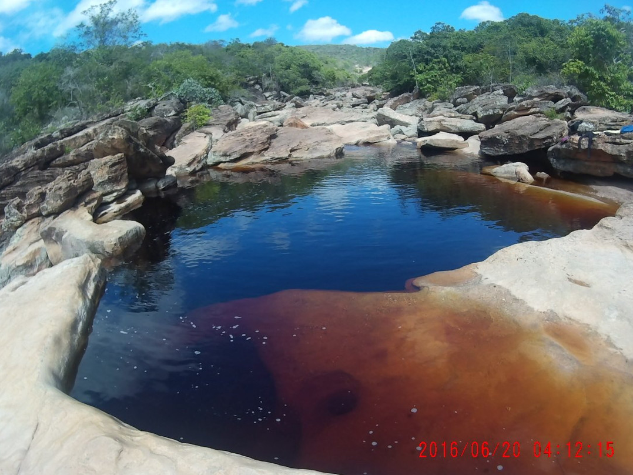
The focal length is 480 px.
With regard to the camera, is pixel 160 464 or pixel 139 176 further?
pixel 139 176

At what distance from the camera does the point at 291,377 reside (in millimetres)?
9562

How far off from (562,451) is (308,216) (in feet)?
48.5

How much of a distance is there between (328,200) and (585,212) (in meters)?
11.1

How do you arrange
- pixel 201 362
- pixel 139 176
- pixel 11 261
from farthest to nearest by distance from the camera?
pixel 139 176 → pixel 11 261 → pixel 201 362

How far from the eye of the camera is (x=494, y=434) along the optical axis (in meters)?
7.84

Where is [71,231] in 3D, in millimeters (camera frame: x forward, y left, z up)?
(17947, 9236, 211)

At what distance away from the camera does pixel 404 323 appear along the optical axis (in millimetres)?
11134

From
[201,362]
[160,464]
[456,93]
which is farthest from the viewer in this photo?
[456,93]

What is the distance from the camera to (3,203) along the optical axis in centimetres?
2260

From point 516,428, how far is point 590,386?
73.5 inches

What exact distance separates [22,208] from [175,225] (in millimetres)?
6359

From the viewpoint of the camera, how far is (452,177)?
27020 mm

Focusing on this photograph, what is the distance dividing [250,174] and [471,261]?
19.9 m

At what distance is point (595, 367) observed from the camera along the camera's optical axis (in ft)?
29.8

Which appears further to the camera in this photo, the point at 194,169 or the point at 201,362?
the point at 194,169

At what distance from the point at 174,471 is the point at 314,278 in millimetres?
8434

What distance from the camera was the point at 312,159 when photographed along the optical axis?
35.7m

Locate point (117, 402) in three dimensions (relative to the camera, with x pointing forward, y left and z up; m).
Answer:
(9.18, 3.83, -3.19)

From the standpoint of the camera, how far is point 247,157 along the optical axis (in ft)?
116

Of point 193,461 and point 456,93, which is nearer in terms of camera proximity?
point 193,461

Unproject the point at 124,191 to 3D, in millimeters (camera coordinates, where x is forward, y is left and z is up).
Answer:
(23322, 9382, 2232)

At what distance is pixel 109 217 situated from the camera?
71.5 feet
